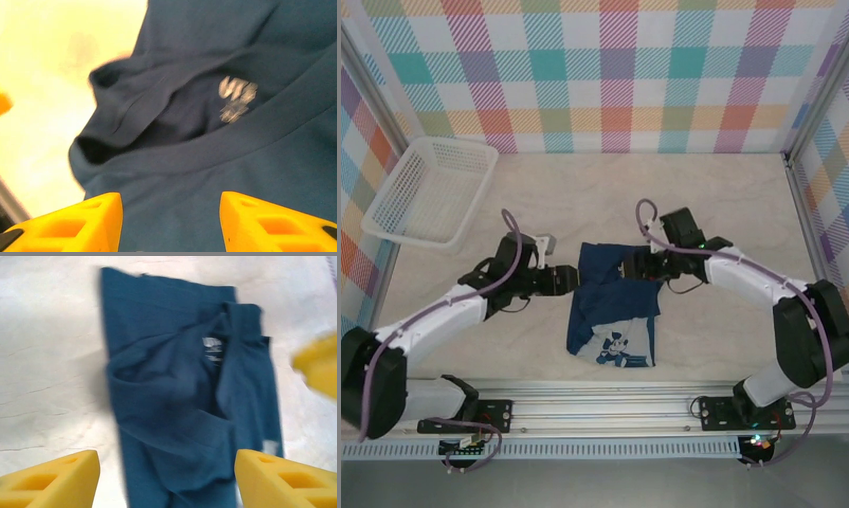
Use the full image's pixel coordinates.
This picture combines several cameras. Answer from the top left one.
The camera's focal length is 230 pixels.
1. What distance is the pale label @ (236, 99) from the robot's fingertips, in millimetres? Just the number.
92
